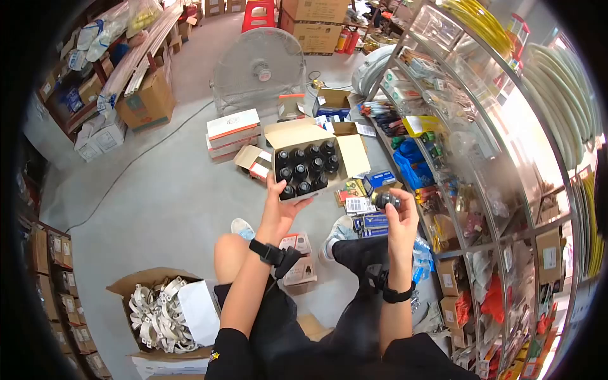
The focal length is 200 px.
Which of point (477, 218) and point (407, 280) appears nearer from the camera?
point (407, 280)

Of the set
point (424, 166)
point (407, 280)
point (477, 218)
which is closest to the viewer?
point (407, 280)

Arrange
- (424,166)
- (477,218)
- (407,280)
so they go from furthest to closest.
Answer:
(424,166), (477,218), (407,280)

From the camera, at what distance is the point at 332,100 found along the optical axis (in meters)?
1.11

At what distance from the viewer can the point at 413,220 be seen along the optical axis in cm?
29.6

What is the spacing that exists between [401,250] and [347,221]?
0.69 meters

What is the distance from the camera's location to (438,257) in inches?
36.04

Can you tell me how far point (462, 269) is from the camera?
84.0cm

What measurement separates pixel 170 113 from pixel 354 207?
4.483 feet

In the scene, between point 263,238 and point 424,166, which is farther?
point 424,166

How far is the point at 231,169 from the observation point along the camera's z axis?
972mm

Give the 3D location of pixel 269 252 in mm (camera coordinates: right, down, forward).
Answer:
(-76, 107, 333)

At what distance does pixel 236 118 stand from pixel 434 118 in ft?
3.66

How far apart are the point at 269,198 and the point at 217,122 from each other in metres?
0.76

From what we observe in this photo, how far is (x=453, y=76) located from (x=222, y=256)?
3.372ft

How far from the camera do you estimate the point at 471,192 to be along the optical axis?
0.72 meters

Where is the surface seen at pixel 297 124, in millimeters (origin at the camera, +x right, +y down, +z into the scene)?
(-36, -165, 449)

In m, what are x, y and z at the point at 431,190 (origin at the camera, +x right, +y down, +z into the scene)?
(0.707, -0.016, 1.004)

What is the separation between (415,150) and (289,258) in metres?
0.99

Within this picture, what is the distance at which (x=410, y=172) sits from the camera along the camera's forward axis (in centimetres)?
100.1

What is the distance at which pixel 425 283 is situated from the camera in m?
0.96

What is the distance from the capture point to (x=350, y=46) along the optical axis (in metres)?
1.48
